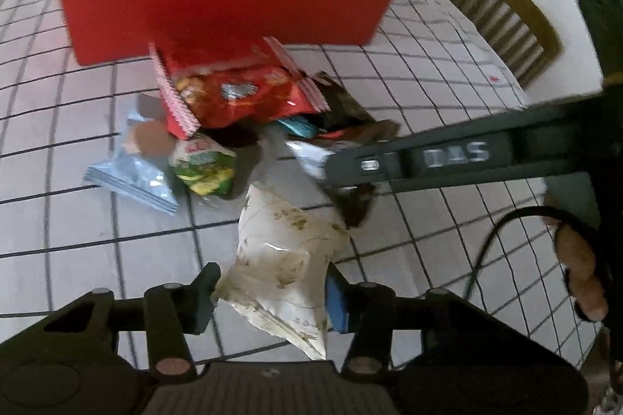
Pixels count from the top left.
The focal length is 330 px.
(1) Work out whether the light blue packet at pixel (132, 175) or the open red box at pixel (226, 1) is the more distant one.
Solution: the open red box
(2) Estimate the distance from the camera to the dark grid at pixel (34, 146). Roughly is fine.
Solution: around 7 inches
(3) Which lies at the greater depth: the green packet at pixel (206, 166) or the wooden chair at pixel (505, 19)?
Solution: the wooden chair
